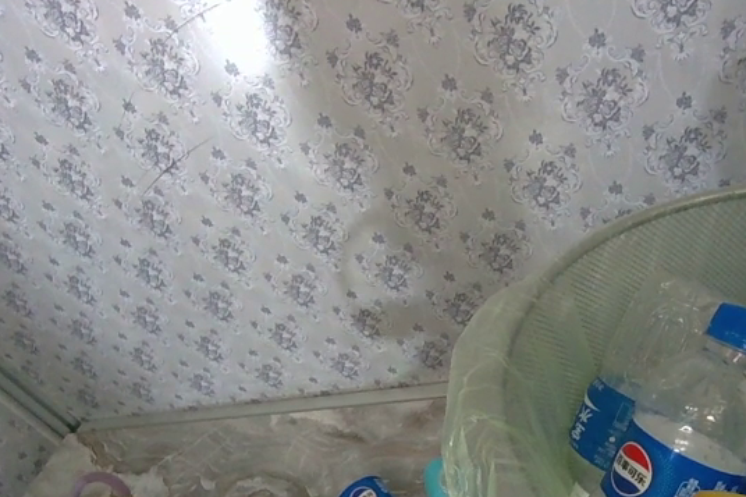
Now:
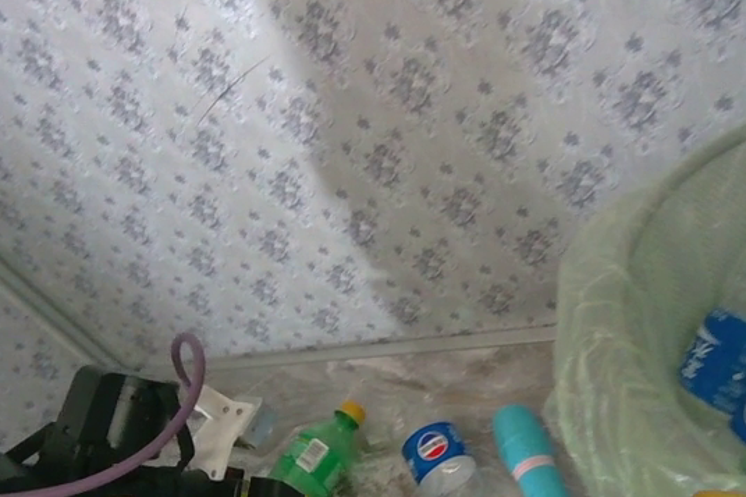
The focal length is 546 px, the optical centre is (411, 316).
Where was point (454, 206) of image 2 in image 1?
[387, 271]
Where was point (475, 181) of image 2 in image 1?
[404, 250]
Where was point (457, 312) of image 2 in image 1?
[394, 366]
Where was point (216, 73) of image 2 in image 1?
[161, 150]
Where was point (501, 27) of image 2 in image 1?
[421, 120]
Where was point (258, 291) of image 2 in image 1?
[202, 347]
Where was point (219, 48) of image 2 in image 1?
[164, 128]
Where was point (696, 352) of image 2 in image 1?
[581, 417]
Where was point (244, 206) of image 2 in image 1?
[188, 269]
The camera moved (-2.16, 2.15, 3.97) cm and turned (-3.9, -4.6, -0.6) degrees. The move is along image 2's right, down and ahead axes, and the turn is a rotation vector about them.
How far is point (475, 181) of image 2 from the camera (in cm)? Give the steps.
In image 1: (404, 250)
Lens distortion: small
Without the rotation = (404, 250) rotated by (3.9, 4.6, 0.6) degrees = (449, 212)
Shift in y = 212 − 181 = 31 px
Pixels from centre = 212 − 316 = -104 px
Depth = (focal length × move down − pixels from centre × move ahead) / shift = (546 × 2.15 − (-104) × 3.97) / 31 = (1173.9 − (-412.88)) / 31 = 1586.78 / 31 = 51.2 cm
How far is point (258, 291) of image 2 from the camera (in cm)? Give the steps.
In image 1: (202, 347)
Lens distortion: small
Without the rotation = (202, 347) rotated by (3.9, 4.6, 0.6) degrees = (251, 308)
Shift in y = 308 − 291 = 17 px
Pixels from centre = 308 − 316 = -8 px
Depth = (focal length × move down − pixels from centre × move ahead) / shift = (546 × 2.15 − (-8) × 3.97) / 17 = (1173.9 − (-31.76)) / 17 = 1205.66 / 17 = 70.9 cm
